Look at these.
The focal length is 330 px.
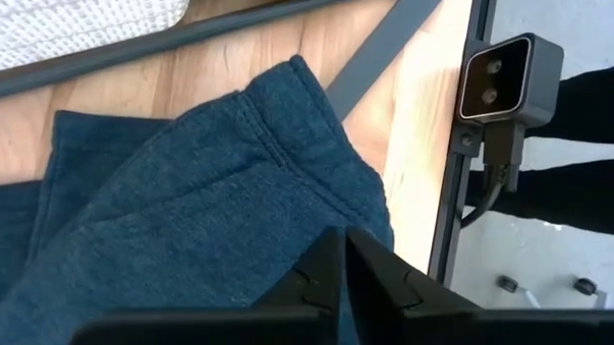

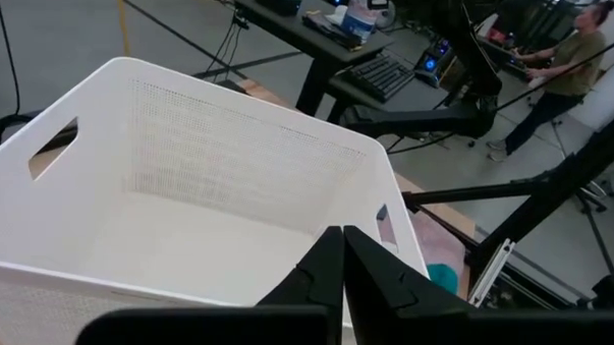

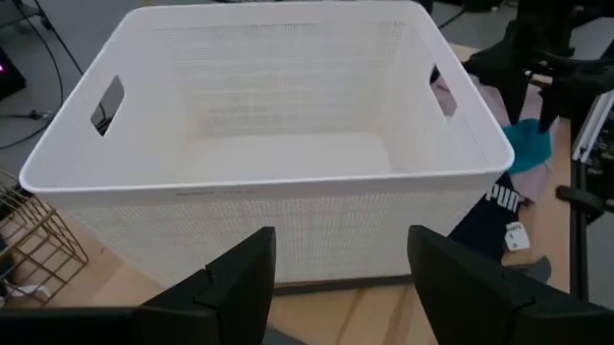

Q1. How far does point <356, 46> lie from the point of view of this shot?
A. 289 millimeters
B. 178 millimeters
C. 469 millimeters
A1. C.

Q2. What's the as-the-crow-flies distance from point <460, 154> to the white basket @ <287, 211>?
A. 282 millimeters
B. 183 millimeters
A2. B.

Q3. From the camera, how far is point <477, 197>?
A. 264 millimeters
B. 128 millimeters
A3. A.

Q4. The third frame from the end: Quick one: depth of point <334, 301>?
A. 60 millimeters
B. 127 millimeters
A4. A.

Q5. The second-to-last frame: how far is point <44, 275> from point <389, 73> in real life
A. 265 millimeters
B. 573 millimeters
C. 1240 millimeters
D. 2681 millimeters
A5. C.

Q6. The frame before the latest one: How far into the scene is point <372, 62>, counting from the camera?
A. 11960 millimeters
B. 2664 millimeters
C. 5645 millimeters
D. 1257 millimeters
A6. D.

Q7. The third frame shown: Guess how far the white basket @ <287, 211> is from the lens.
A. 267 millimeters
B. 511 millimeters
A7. A.

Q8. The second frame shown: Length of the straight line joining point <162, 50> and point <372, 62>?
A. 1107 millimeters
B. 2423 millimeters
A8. B.

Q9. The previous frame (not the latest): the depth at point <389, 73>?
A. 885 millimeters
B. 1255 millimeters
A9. B.

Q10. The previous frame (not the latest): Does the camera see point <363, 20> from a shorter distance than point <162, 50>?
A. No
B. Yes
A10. B.

